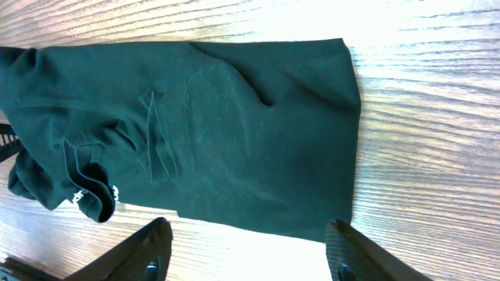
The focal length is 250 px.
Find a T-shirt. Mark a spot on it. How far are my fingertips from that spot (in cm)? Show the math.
Where the fingertips would meet: pixel (247, 232), depth: about 9.5 cm
T-shirt: pixel (200, 129), depth: about 22.0 cm
Ahead = object depth - fingertip depth = 22.0 - 9.5 = 12.5 cm
Right of the fingertips: about -4.1 cm
Down from the fingertips: about -4.4 cm
Straight-line distance = sqrt(ahead^2 + right^2 + down^2) = sqrt(12.5^2 + (-4.1)^2 + (-4.4)^2) = 13.9 cm
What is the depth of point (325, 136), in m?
0.195
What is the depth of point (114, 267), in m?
0.059
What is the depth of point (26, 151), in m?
0.305
